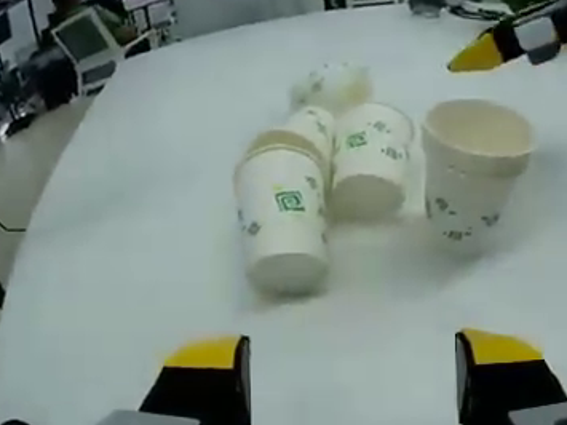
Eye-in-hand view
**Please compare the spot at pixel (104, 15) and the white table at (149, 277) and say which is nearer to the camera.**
the white table at (149, 277)

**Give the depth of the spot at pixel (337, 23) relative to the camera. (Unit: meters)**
About 0.849m.

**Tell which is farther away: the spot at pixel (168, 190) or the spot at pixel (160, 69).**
the spot at pixel (160, 69)

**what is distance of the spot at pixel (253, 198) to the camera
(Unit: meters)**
About 0.224m.

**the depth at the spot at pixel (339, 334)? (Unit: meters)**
Somewhere near 0.203m.

